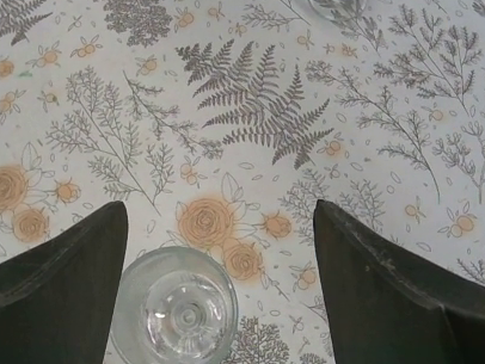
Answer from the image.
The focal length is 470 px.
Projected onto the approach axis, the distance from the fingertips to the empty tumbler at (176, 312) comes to 27 mm.
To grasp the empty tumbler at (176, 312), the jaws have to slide left.
